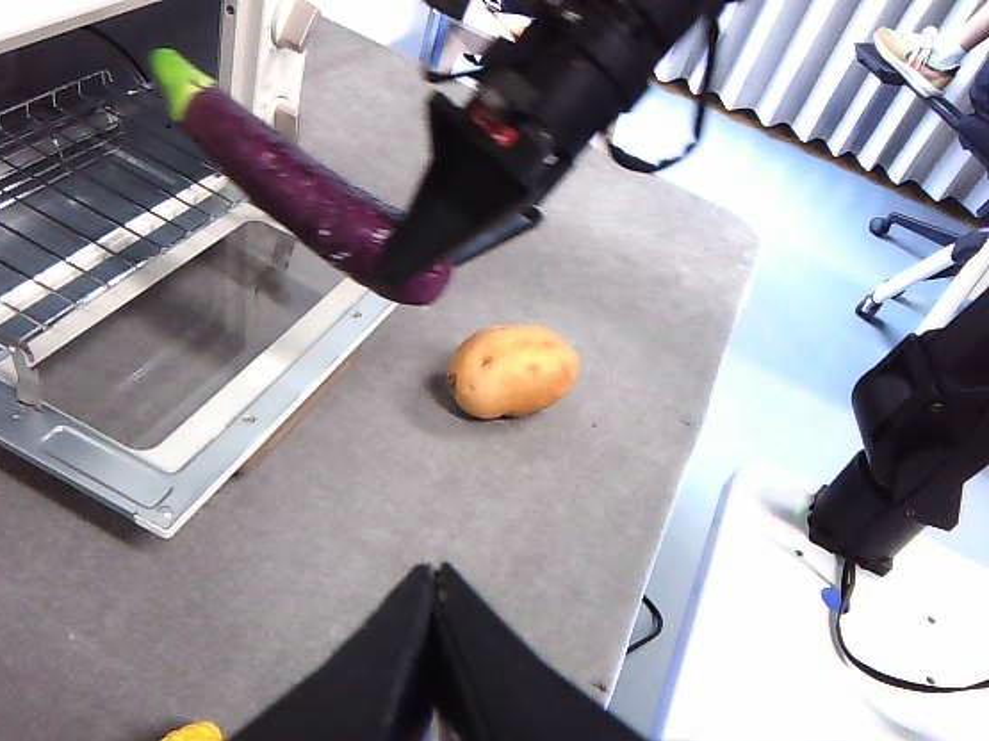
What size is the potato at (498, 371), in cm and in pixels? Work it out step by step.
Real size ≈ 8.9 cm
Edge pixels: (448, 371), (578, 371)
Apparent size = 578 - 448 = 130 px
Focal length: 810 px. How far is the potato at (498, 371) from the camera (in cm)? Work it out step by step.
Distance = focal length × real size / apparent size = 810 × 8.9 / 130 = 55.5 cm
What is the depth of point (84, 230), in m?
0.563
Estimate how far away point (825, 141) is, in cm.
299.6
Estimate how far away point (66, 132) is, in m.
0.614
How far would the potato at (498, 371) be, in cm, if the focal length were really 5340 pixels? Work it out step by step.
Distance = focal length × real size / apparent size = 5340 × 8.9 / 130 = 365.6 cm
